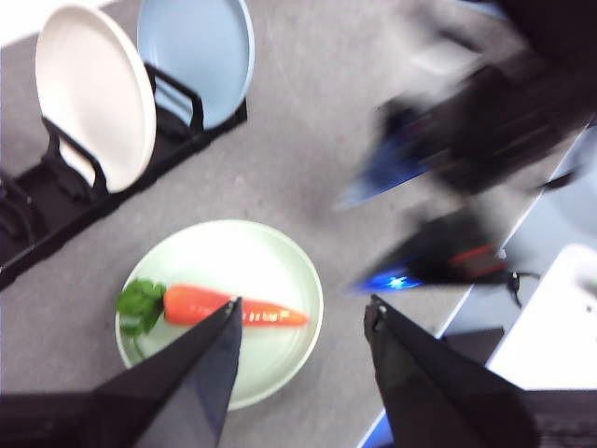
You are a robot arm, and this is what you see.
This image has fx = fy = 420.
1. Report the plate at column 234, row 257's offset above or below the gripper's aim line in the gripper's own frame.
down: 12.8 cm
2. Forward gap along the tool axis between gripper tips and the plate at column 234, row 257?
approx. 31.5 cm
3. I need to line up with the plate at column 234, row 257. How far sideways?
left: 7.9 cm
